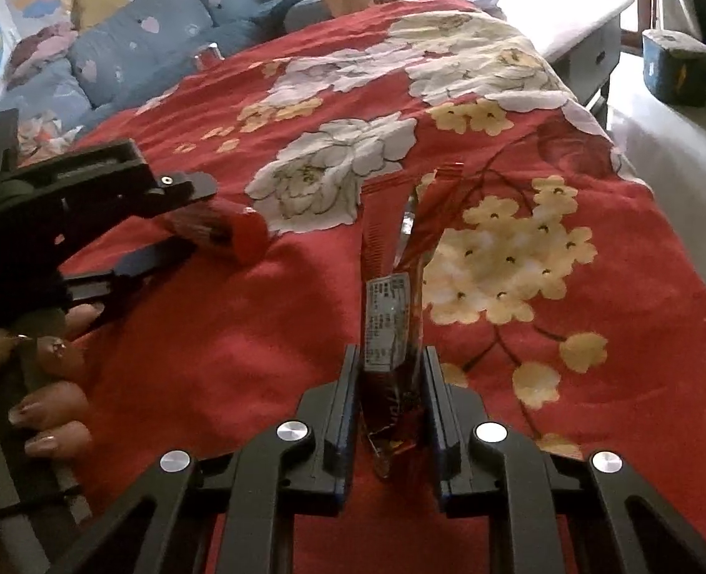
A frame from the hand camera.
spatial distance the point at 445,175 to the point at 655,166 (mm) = 1163
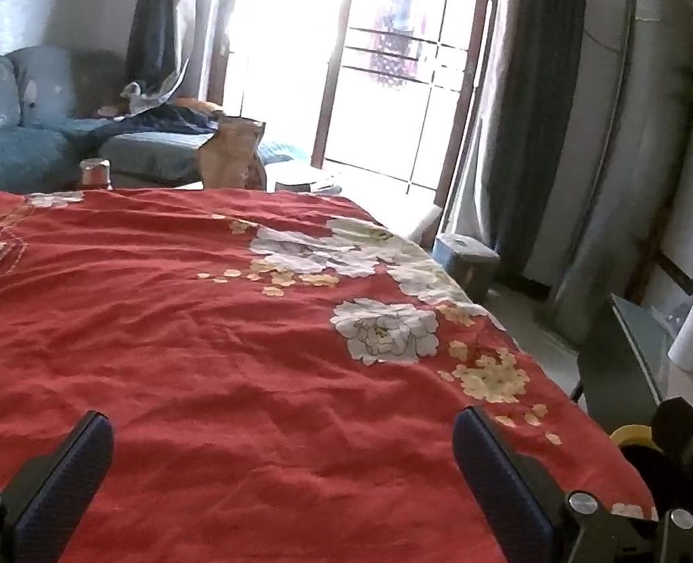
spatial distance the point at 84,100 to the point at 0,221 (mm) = 2396
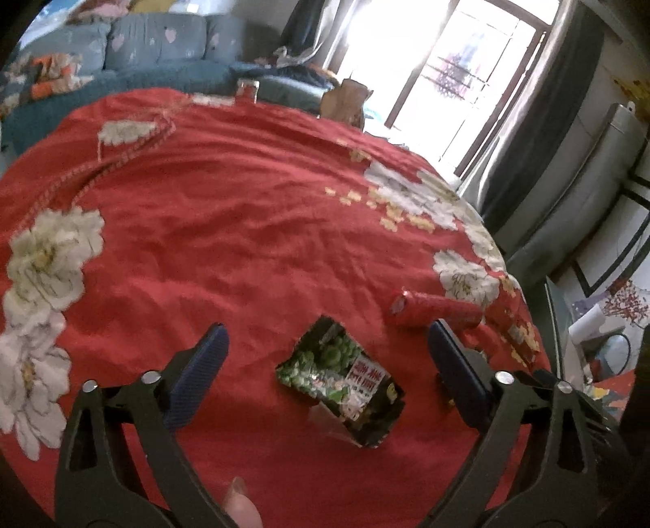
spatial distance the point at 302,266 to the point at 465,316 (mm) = 144
